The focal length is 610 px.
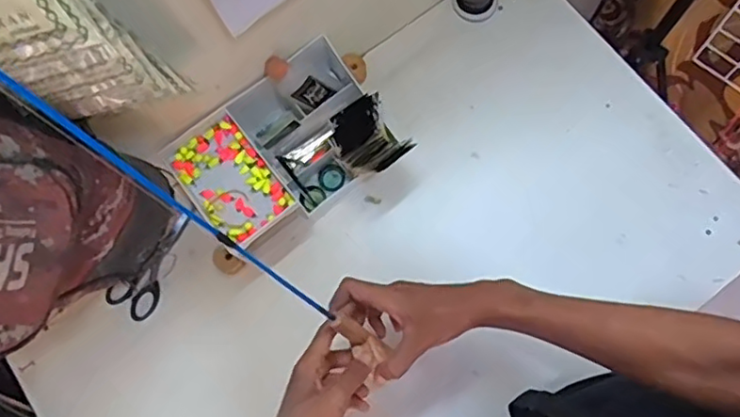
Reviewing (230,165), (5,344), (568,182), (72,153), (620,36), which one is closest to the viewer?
(5,344)

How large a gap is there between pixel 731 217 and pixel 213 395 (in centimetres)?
63.8

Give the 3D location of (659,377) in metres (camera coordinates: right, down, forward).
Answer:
(0.218, 0.127, 0.458)

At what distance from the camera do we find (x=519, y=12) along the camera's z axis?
2.597 feet

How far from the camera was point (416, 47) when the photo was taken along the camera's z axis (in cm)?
78.7

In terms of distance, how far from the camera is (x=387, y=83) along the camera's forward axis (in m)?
0.77

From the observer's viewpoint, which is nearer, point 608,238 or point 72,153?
point 72,153

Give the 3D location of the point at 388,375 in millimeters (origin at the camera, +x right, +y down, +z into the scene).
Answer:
(17, 151, 563)

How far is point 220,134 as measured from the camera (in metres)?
0.69

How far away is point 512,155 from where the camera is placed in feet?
2.48

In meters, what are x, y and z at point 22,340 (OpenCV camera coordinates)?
(-0.243, 0.092, 0.441)

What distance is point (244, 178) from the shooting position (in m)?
0.67

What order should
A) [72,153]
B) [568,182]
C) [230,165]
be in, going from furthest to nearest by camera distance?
[568,182] > [230,165] > [72,153]

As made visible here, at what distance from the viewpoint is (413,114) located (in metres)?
0.75

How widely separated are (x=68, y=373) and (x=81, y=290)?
18.8 centimetres

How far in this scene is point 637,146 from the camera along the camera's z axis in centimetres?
73.7

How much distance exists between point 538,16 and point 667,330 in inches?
18.77

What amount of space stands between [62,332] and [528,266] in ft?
1.82

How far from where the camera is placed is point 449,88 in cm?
77.1

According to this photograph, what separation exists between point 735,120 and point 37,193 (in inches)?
45.75

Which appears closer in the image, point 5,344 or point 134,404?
point 5,344

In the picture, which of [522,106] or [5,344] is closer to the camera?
[5,344]

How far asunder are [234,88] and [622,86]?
474mm
